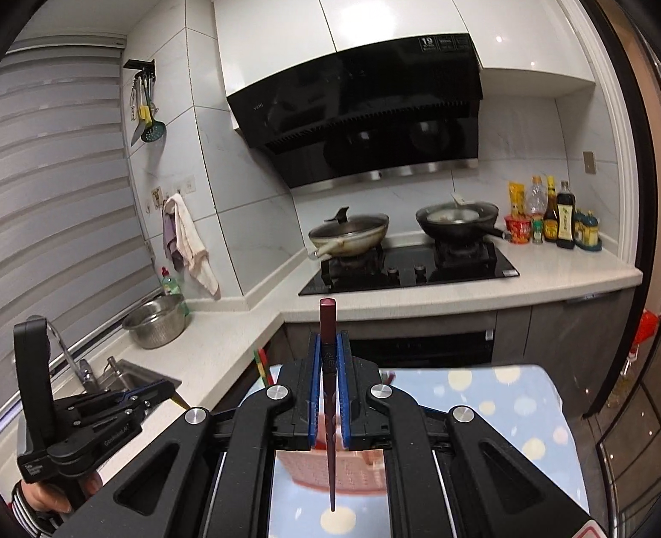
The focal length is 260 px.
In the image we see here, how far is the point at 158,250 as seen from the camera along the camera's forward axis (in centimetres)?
96.0

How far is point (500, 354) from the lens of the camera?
2.260 feet

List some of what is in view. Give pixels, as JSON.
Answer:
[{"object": "dark red chopstick", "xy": [329, 415]}]

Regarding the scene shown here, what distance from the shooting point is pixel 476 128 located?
0.815 metres

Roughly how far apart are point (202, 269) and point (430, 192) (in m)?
1.016

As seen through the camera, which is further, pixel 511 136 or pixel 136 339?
pixel 511 136

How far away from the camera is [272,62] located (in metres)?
0.723

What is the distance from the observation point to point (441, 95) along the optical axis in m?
0.673

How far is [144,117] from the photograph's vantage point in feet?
2.132

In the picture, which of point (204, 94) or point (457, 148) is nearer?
point (204, 94)

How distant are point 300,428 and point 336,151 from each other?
3.658 feet

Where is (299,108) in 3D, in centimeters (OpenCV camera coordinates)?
(-10.8, -56.6, 80.9)

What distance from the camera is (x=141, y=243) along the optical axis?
939 millimetres

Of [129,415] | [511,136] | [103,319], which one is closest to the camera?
[129,415]

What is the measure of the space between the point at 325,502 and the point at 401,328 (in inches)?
21.41

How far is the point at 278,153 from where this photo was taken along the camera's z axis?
3.520 ft

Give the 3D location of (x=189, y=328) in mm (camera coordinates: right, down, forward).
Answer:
(-516, 216, 854)

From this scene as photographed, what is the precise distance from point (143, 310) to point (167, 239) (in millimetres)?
301
